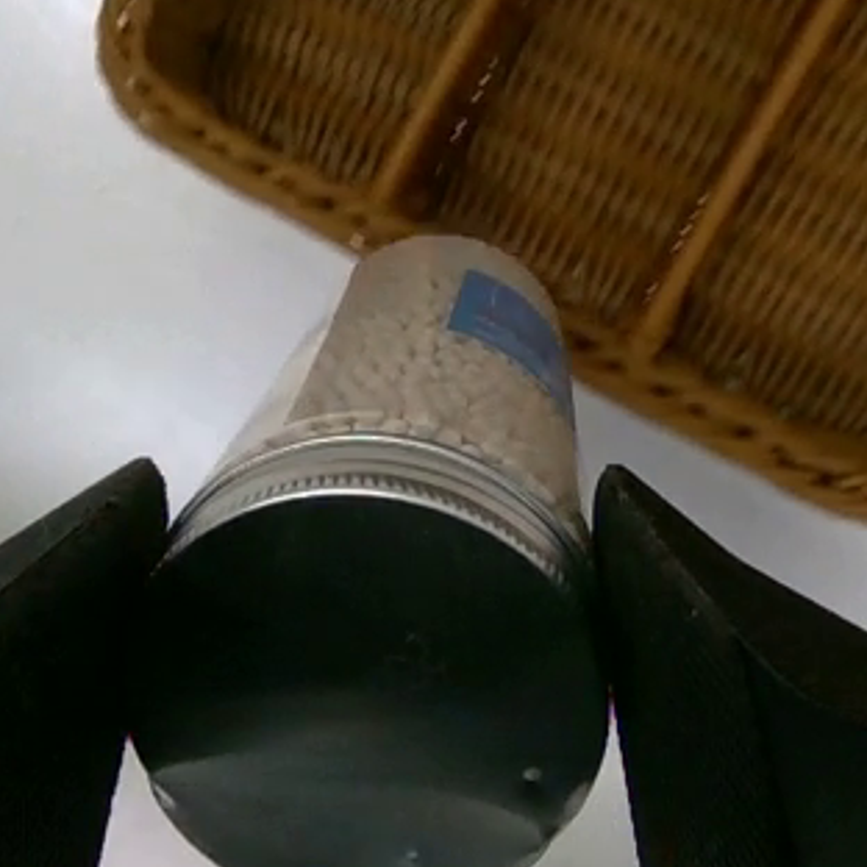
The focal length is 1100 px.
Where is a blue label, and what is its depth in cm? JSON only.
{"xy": [490, 312], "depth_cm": 18.9}
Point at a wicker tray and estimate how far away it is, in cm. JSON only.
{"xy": [626, 54], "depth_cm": 35.5}
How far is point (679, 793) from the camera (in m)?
0.100
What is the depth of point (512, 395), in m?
0.159
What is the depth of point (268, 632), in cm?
12.1
